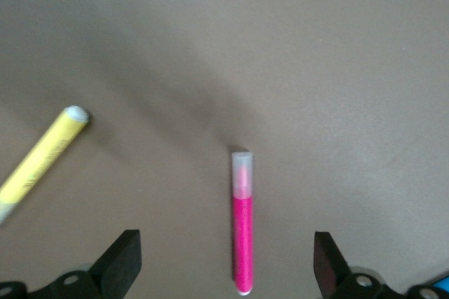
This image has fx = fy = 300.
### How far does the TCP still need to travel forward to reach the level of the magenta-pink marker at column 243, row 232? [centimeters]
7.9 centimeters

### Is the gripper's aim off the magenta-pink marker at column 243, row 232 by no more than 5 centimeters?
yes

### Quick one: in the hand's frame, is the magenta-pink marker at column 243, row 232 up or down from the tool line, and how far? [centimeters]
2.2 centimeters down

